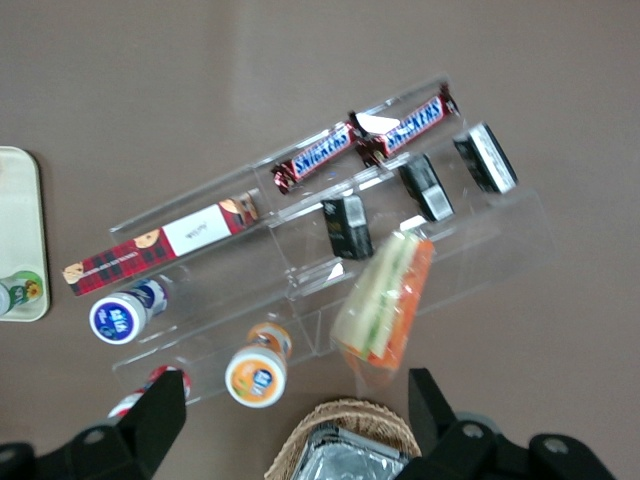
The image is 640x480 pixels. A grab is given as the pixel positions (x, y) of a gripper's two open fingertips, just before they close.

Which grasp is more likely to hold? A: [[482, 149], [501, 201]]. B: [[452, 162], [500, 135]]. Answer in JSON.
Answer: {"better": "B", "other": "finger_hits_object"}

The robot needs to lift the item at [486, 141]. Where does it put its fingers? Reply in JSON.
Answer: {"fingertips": [[484, 120], [489, 201]]}

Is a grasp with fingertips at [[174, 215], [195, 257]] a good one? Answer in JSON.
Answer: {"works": true}

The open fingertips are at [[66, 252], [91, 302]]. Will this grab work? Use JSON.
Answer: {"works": false, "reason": "off_balance"}

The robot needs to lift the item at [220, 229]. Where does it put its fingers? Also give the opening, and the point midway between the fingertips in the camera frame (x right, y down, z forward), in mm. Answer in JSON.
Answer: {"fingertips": [[156, 223], [188, 260]], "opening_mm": 63, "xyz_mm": [-196, 2, 495]}

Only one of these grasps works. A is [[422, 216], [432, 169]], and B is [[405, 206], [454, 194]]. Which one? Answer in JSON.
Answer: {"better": "B", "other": "too_narrow"}

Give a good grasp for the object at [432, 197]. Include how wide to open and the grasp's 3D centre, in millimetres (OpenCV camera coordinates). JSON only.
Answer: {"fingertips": [[403, 200], [444, 178]], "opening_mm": 52, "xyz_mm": [112, -57, 434]}

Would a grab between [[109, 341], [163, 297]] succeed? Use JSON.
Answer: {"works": true}

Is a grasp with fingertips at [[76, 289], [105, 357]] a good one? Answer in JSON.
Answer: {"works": false, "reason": "misses"}

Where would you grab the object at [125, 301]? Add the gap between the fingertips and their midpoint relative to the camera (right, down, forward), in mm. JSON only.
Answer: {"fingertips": [[109, 284], [147, 338]], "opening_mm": 76, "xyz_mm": [-228, 84, 447]}

